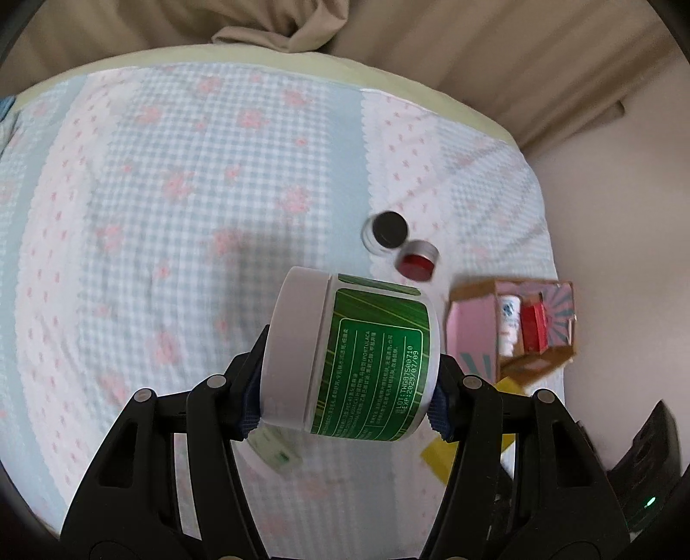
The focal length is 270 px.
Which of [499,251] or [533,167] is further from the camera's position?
[533,167]

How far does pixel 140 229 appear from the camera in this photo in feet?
0.812

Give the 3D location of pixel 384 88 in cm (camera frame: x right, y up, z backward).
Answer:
(8.6, 38.2, -47.5)

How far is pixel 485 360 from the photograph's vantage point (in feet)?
1.020

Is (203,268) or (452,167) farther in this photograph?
(452,167)

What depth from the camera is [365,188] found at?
38.1 centimetres

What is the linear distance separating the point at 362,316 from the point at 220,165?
12.33 inches

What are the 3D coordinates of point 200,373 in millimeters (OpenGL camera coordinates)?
(-159, -118, -244)

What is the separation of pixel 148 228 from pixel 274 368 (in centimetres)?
28.7

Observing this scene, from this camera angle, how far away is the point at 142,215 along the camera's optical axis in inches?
9.89

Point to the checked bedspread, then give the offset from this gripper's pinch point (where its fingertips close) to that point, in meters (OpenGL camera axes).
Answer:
(173, 194), offset (-0.213, 0.124, -0.141)

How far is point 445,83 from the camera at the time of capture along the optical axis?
591 mm

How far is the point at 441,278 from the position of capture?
39.9 cm

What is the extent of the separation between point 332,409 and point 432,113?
0.613m

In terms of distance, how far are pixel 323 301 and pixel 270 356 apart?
25 mm

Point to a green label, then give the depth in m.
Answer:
(354,358), 0.078 m

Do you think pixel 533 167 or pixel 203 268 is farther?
pixel 533 167

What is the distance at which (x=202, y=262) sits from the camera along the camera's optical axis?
27.3 cm

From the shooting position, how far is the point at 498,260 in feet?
1.523
